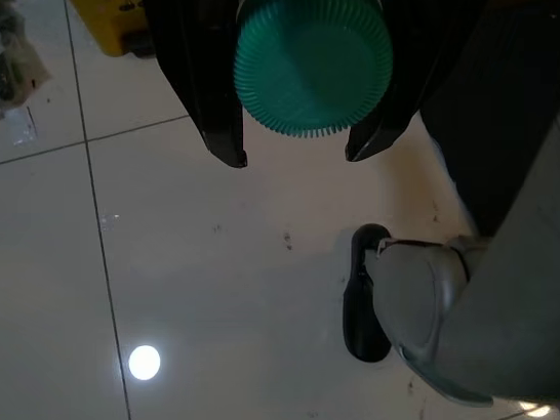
What's the camera depth reading for point x=382, y=225 in mm? Answer: Approx. 641 millimetres
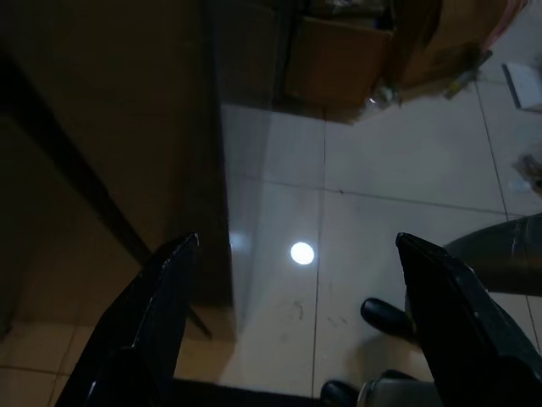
What's the camera depth reading for point x=329, y=173 in mm? Answer: Approx. 1063 millimetres
